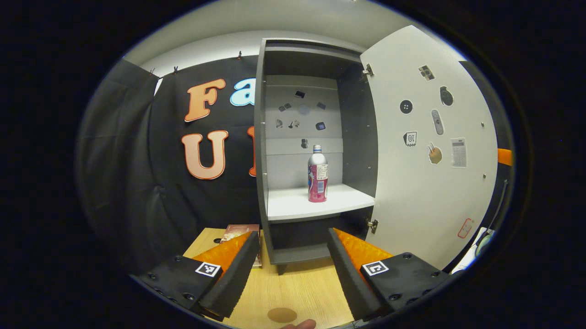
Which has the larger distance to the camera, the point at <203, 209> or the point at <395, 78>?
The point at <203, 209>.

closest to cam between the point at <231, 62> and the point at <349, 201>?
The point at <349, 201>.

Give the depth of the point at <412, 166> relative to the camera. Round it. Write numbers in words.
Ten inches.

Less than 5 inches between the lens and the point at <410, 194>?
No.

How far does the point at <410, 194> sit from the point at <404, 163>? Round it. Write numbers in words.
Four inches.

